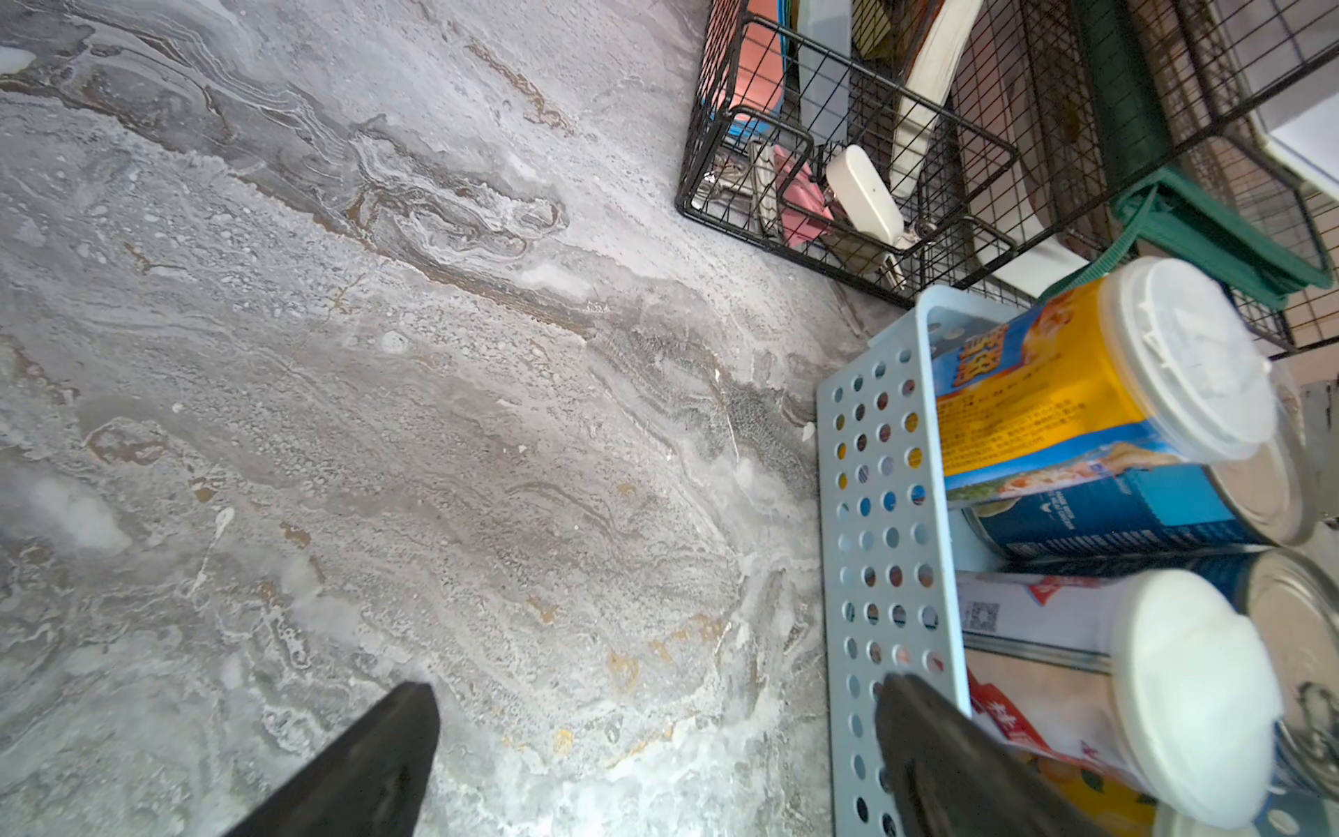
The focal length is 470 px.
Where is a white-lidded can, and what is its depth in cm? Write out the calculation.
Pixel: (1118, 672)
Endpoints: (1079, 764), (1157, 570)
Span in the image = √((1157 − 1079)² + (764 − 570)²) = 209 px
Physical span ≈ 6.1 cm
Distance from the camera = focal length × physical span / span in the image = 470 × 6.1 / 209 = 13.7 cm
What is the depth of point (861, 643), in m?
0.209
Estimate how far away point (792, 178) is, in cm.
24.1
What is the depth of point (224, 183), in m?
0.200
